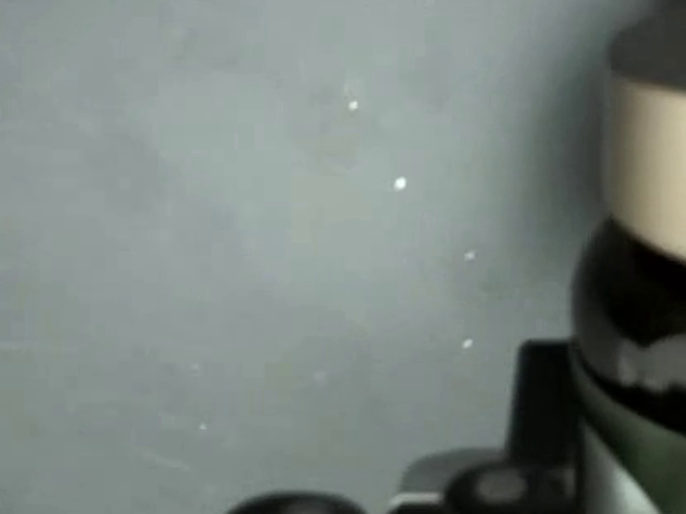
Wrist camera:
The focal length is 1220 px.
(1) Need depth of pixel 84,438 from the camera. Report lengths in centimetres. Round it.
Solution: It's roughly 23cm from the lens.
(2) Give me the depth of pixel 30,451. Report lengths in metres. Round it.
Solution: Roughly 0.24m.
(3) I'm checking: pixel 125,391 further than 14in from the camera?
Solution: no
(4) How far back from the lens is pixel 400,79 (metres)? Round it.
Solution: It's 0.19m away.
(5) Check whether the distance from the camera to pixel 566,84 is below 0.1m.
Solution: no
